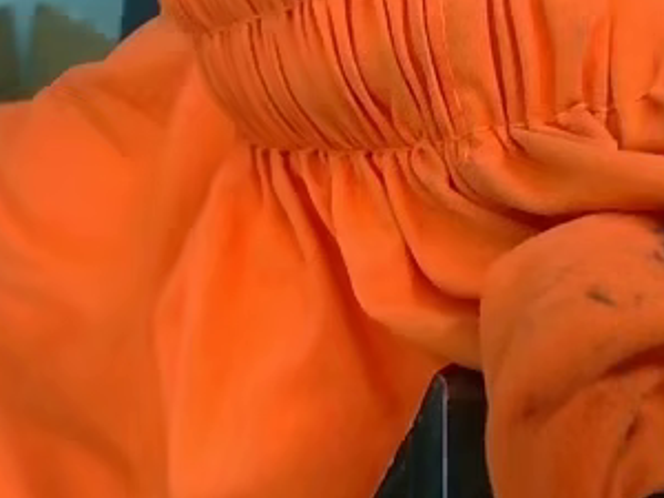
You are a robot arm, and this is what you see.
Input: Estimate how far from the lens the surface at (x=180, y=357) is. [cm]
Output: 12.2 centimeters
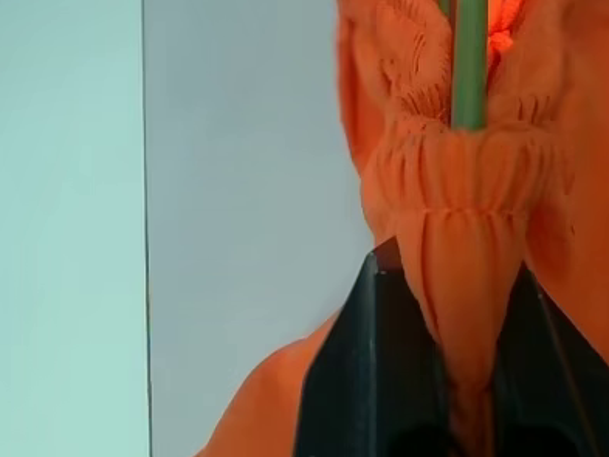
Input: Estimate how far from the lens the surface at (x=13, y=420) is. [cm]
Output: 35.3 centimeters
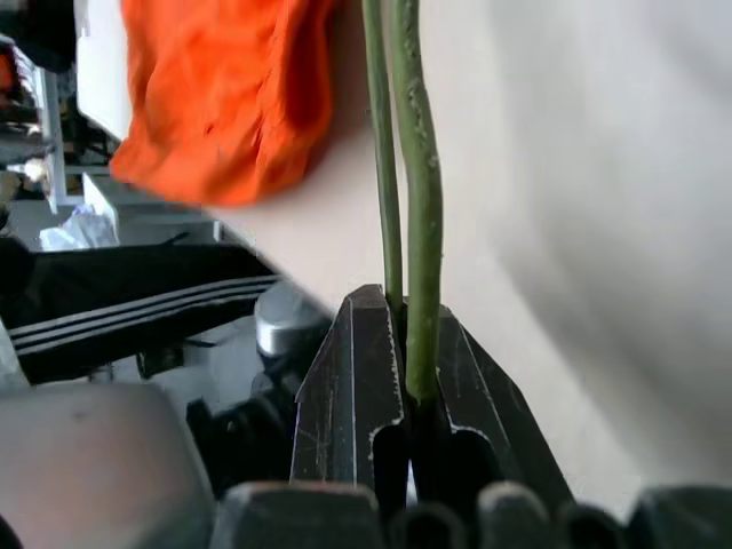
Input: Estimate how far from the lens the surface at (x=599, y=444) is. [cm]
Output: 10.6 centimeters
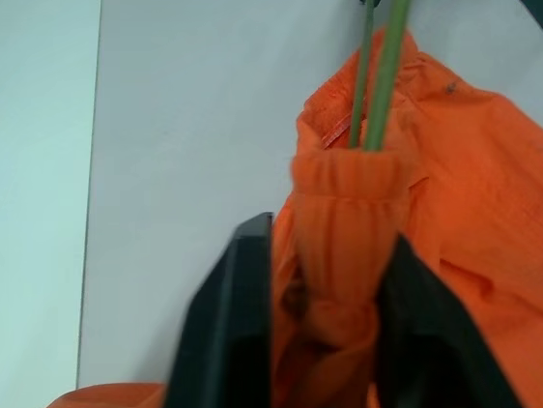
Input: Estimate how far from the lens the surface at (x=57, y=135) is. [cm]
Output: 36.9 centimeters
